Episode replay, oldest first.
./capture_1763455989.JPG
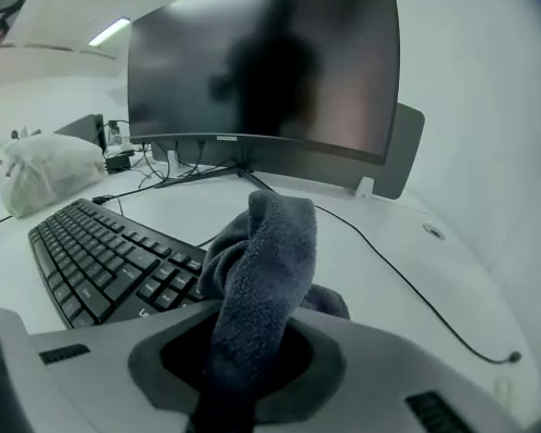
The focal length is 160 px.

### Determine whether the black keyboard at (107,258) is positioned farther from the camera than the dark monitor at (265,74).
no

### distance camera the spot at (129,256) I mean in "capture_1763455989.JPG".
roughly 5 inches

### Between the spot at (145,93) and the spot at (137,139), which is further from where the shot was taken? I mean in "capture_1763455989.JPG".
the spot at (137,139)

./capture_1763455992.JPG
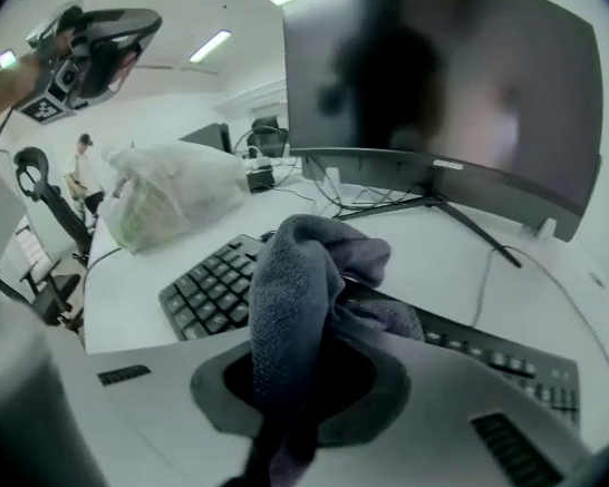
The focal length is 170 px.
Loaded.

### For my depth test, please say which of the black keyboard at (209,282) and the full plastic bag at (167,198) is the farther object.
the full plastic bag

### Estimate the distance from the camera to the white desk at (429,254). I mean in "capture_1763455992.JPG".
roughly 8 inches

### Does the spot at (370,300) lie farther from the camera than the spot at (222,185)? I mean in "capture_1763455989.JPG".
no

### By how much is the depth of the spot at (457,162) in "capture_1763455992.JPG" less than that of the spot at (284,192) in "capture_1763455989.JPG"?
6 inches

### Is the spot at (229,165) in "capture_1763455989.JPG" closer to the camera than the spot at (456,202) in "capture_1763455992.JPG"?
no

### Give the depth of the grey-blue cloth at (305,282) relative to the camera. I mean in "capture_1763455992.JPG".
roughly 3 inches

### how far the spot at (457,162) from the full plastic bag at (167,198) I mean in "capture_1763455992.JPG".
roughly 18 inches

